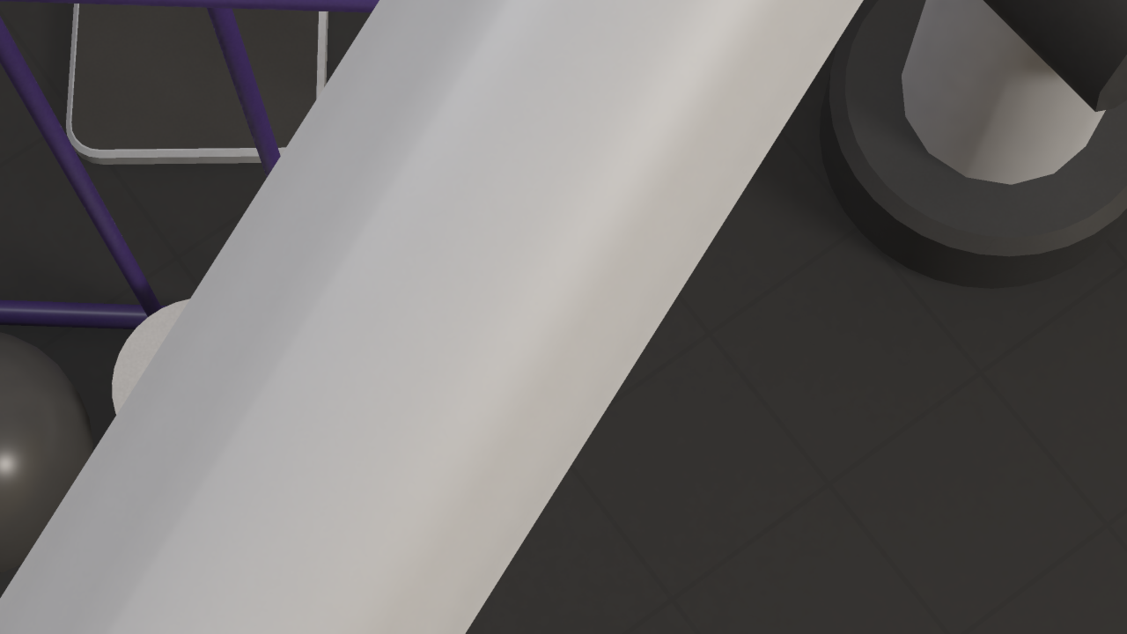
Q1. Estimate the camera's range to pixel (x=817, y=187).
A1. 65.3cm

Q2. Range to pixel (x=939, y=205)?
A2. 61.3cm

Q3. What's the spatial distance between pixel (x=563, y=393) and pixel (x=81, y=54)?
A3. 40.9cm

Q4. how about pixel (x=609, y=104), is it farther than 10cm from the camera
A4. yes

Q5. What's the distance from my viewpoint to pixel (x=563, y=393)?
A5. 28.5cm

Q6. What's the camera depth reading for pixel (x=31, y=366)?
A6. 58.2cm

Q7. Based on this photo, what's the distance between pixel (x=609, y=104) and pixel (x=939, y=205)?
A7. 35.0cm

